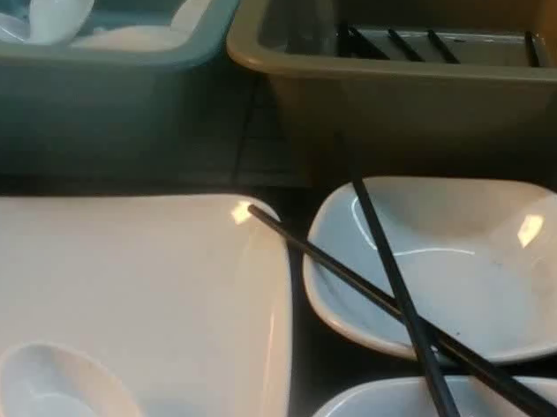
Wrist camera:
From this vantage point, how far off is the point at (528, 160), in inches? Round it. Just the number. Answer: 15
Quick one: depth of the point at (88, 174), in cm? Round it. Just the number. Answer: 43
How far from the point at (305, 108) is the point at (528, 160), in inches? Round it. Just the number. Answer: 4
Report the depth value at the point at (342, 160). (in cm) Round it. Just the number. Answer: 40
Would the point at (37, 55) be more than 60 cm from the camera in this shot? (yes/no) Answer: No
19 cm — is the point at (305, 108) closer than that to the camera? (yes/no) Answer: No
